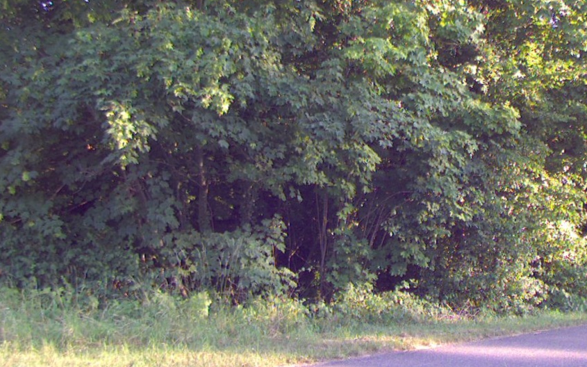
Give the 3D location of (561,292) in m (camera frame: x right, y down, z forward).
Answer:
(5.24, 2.03, 13.11)

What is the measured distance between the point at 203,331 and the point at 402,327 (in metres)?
3.04

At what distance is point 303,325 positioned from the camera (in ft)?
29.8

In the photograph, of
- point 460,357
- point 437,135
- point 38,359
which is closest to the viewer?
point 38,359

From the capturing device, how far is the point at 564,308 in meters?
11.9

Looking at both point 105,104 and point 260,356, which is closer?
point 260,356

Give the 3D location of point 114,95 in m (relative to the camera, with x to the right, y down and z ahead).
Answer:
(-2.11, -0.99, 8.40)

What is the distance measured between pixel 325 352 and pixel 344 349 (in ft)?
1.02

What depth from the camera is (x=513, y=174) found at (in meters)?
12.6

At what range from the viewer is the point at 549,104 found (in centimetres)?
1223

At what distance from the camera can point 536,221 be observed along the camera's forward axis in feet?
42.7

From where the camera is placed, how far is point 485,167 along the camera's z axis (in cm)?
1171

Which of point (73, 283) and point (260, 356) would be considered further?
point (73, 283)

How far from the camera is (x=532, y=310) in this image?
1241cm

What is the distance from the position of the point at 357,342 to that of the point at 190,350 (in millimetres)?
2095

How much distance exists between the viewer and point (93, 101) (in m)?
8.60

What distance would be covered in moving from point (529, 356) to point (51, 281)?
6.96 metres

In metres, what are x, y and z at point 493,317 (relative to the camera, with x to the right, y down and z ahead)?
(3.34, 2.14, 11.19)

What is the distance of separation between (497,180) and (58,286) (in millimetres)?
7380

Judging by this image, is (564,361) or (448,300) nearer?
(564,361)

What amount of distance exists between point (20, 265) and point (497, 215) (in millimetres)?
7853

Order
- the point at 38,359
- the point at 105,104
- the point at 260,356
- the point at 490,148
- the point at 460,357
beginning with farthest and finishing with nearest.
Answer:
the point at 490,148 > the point at 105,104 > the point at 460,357 > the point at 260,356 > the point at 38,359

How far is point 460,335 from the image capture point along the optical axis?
925cm
